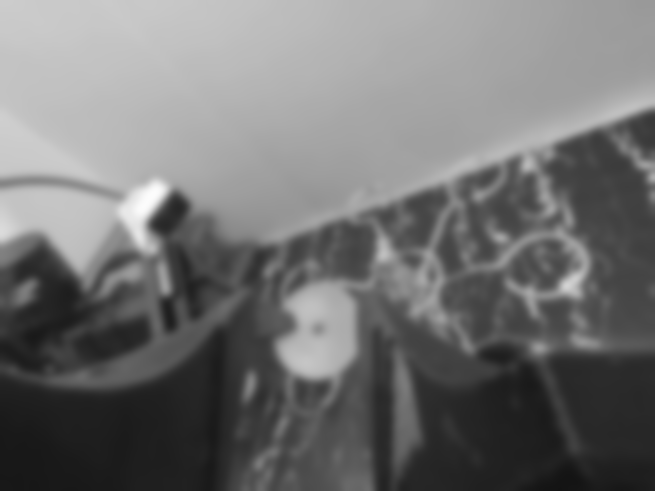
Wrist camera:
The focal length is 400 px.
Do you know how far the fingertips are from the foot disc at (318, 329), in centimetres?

The fingertips are 18.0 cm from the foot disc at (318, 329).

